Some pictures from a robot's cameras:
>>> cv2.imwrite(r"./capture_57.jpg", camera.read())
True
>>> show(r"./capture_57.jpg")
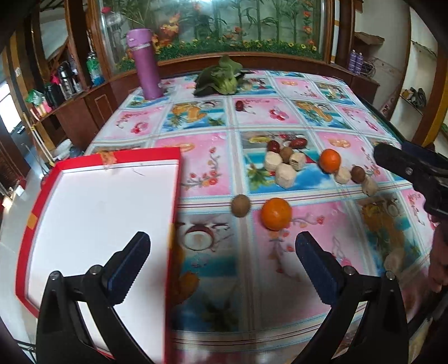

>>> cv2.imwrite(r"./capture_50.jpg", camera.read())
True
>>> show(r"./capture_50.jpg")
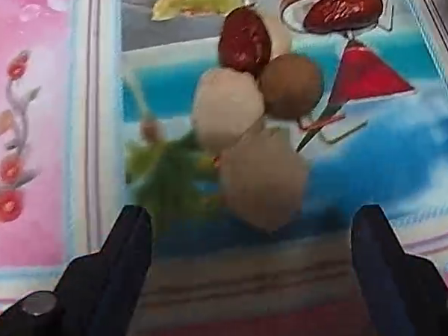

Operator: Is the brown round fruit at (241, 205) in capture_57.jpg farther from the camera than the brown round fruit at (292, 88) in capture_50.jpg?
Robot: yes
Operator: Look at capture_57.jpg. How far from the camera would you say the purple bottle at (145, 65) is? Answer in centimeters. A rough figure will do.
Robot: 34 cm
